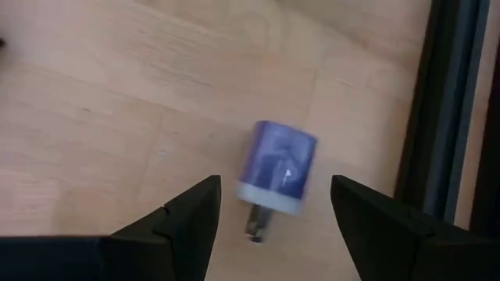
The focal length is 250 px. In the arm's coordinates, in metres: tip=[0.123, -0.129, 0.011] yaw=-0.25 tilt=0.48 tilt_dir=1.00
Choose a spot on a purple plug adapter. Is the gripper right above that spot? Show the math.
Purple plug adapter: at (277, 167)
Spot straight below the gripper: (274, 184)
Offset right in the picture ≈ 0.001 m
Offset up in the picture ≈ 0.008 m
Picture right, in the arm's axes = (cos(yaw), sin(yaw)) = (cos(-0.25), sin(-0.25)) = (0.969, -0.247)
Picture up, in the arm's axes = (-sin(yaw), cos(yaw)) = (0.247, 0.969)
Move = offset right · picture right + offset up · picture up = 0.001 · (0.969, -0.247) + 0.008 · (0.247, 0.969) = (0.003, 0.008) m
New position = tip + move = (0.123, -0.129) + (0.003, 0.008) = (0.126, -0.121) m
Length of the move = √(0.003² + 0.008²) = 0.009 m
Lined up (within 0.02 m)? 0.009 < 0.02, so yes
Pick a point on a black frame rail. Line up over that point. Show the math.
Black frame rail: at (445, 110)
Spot straight below the gripper: (274, 184)
Offset right in the picture ≈ 0.103 m
Offset up in the picture ≈ 0.040 m
Picture right, in the arm's axes = (cos(yaw), sin(yaw)) = (cos(-0.25), sin(-0.25)) = (0.969, -0.247)
Picture up, in the arm's axes = (-sin(yaw), cos(yaw)) = (0.247, 0.969)
Move = offset right · picture right + offset up · picture up = 0.103 · (0.969, -0.247) + 0.040 · (0.247, 0.969) = (0.110, 0.013) m
New position = tip + move = (0.123, -0.129) + (0.110, 0.013) = (0.233, -0.116) m
Length of the move = √(0.110² + 0.013²) = 0.111 m
Lined up to begin with (within 0.02 m)? 0.111 ≥ 0.02, so no
